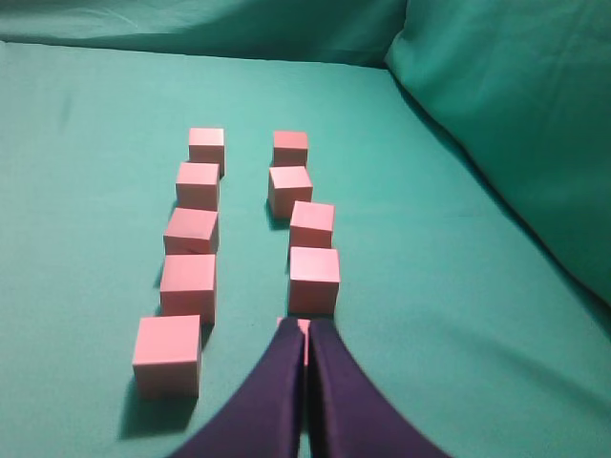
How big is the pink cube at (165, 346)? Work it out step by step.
True size ≈ 3.7 cm
Endpoints: (165, 316), (167, 394)
Size in pixels = √((167 - 165)² + (394 - 316)²) = 78 px
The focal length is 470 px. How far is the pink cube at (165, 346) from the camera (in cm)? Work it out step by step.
Distance from the camera = focal length × true size / size in pixels = 470 × 3.7 / 78 = 22.3 cm
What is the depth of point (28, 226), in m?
0.323
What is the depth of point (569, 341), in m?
0.295
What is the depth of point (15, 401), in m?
0.224
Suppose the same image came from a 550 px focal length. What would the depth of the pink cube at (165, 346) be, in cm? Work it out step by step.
Distance from the camera = focal length × true size / size in pixels = 550 × 3.7 / 78 = 26.1 cm
